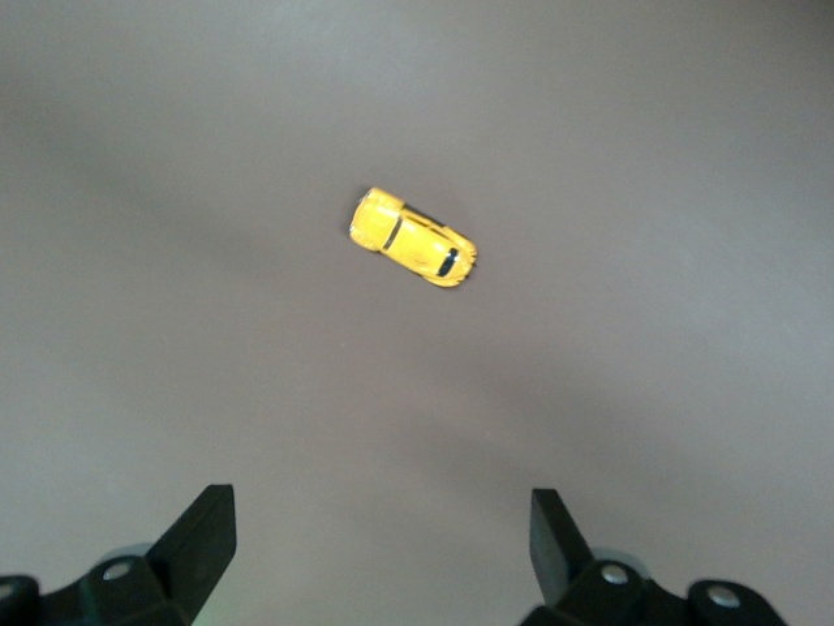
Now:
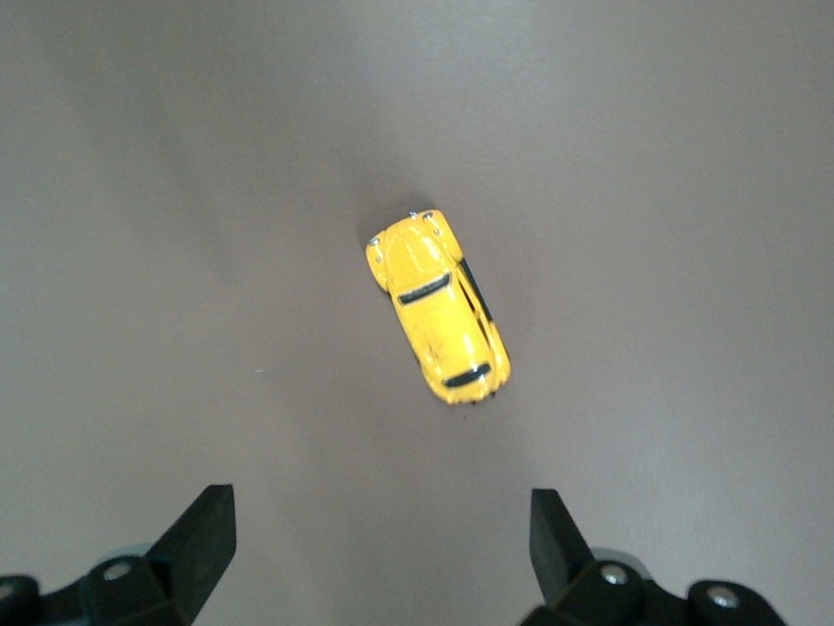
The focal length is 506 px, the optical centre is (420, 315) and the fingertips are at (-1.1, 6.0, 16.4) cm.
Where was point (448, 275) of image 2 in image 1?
[400, 217]
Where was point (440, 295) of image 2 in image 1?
[402, 230]
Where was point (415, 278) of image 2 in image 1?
[384, 231]
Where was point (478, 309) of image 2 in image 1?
[429, 224]
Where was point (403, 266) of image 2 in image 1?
[374, 230]
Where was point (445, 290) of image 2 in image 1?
[402, 225]
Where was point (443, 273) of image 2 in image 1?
[396, 218]
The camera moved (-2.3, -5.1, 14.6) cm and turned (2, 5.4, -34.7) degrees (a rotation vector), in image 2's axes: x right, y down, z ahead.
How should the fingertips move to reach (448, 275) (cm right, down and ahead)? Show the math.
Same point in image 1: (400, 217)
Lens distortion: small
With the camera's turn undone = (400, 217) rotated by (-2, -5.4, 34.7) degrees = (409, 226)
Parallax in y = 226 − 275 = -49 px
Pixels from centre = 226 − 315 = -89 px
Depth = (focal length × move down − pixels from centre × move ahead) ÷ parallax = (506 × (-5.1) − (-89) × 14.6) ÷ (-49) = (-2580.6 − (-1299.4)) ÷ (-49) = -1281.2 ÷ (-49) = 26.1 cm
Right of the camera = (x − centre x) × depth ÷ focal length = (448 − 420) × 26.1 ÷ 506 = 1.4 cm
Down from the camera = (y − centre y) × depth ÷ focal length = (275 − 315) × 26.1 ÷ 506 = -2.1 cm
Offset = (right, down, depth) − fingertips = (1.4, -2.1, 26.1) − (-1.1, 6.0, 16.4) = (2.5, -8.1, 9.7) cm
If I closed now, would that point be between the fingertips? no
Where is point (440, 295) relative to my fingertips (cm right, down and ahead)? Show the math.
Same point in image 1: (402, 230)
Lens distortion: small
With the camera's turn undone = (402, 230) rotated by (-2, -5.4, 34.7) degrees = (404, 238)
Parallax in y = 238 − 295 = -57 px
Pixels from centre = 238 − 315 = -77 px
Depth = (focal length × move down − pixels from centre × move ahead) ÷ parallax = (506 × (-5.1) − (-77) × 14.6) ÷ (-57) = (-2580.6 − (-1124.2)) ÷ (-57) = -1456.4 ÷ (-57) = 25.6 cm
Right of the camera = (x − centre x) × depth ÷ focal length = (440 − 420) × 25.6 ÷ 506 = 1.0 cm
Down from the camera = (y − centre y) × depth ÷ focal length = (295 − 315) × 25.6 ÷ 506 = -1.0 cm
Offset = (right, down, depth) − fingertips = (1.0, -1.0, 25.6) − (-1.1, 6.0, 16.4) = (2.1, -7.0, 9.2) cm
If I closed now, would that point be between the fingertips? no
